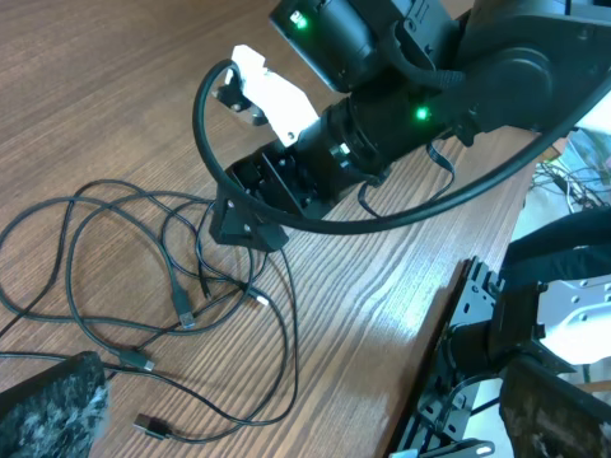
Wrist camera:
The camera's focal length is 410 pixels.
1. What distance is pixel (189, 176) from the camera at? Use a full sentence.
Pixel (189, 176) appears at a camera distance of 18.6 inches.
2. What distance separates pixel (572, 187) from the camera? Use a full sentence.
The camera sees pixel (572, 187) at a depth of 89.7 inches.
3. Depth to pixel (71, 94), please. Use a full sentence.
The range from the camera to pixel (71, 94) is 17.8 inches.
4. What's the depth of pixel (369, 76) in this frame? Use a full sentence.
The camera sees pixel (369, 76) at a depth of 9.6 inches.
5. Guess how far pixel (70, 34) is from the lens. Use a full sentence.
Measured from the camera, pixel (70, 34) is 18.8 inches away.
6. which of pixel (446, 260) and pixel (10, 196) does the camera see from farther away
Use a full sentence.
Depth comparison of pixel (446, 260) and pixel (10, 196): the farther is pixel (446, 260).
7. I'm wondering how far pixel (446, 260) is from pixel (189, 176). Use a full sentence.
The estimated distance from pixel (446, 260) to pixel (189, 176) is 14.6 inches.
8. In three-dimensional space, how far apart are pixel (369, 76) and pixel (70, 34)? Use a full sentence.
The 3D distance between pixel (369, 76) and pixel (70, 34) comes to 16.3 inches.
